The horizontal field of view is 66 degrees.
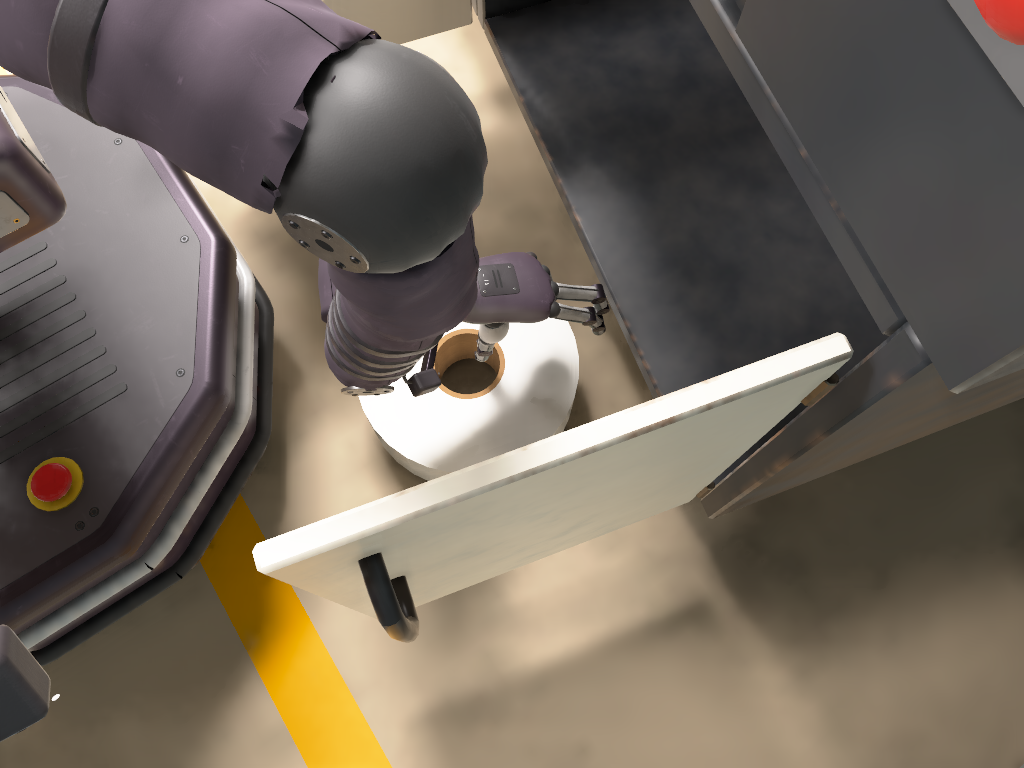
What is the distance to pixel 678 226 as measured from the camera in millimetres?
933

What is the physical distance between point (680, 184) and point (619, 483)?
0.530 meters

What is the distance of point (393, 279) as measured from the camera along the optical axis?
0.381 metres

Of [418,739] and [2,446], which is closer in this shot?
[2,446]

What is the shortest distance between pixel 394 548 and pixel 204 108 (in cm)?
25.6

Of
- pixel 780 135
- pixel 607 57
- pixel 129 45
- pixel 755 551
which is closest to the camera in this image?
pixel 129 45

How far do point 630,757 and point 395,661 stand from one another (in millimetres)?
275

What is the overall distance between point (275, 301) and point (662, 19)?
2.048 feet

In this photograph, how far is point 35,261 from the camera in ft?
2.498

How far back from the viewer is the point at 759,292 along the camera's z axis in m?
0.905

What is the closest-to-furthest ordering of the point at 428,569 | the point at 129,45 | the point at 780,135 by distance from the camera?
the point at 129,45 → the point at 780,135 → the point at 428,569

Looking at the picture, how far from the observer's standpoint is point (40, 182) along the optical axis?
47.6 centimetres

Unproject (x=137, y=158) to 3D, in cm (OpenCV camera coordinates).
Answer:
(-37.8, -22.8, 80.2)

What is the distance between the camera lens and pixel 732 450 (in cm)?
59.2

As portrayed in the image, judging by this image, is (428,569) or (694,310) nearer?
(428,569)

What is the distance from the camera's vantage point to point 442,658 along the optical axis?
2.905 ft

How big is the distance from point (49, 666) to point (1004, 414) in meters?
1.164

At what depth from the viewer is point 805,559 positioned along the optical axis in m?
0.927

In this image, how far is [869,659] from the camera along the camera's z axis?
2.922 ft

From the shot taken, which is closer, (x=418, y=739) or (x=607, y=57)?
(x=418, y=739)

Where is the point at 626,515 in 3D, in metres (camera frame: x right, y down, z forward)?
(0.104, 0.119, 0.721)

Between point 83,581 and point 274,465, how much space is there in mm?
294

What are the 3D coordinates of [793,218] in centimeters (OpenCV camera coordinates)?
(33.3, -19.6, 93.8)
